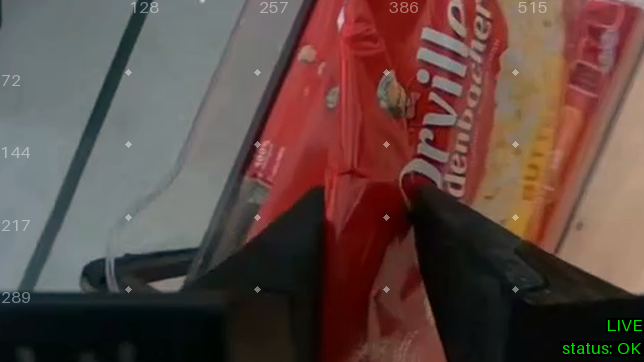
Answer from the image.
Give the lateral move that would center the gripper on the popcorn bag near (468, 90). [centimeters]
The lateral offset of the popcorn bag near (468, 90) from the gripper fingertips is 2.4 cm to the right.
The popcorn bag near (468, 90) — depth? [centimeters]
From the lens, the popcorn bag near (468, 90) is about 11.4 cm away.
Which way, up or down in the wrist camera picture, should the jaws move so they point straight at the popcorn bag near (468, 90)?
For pointing at the popcorn bag near (468, 90), the required shift in the wrist image is up.
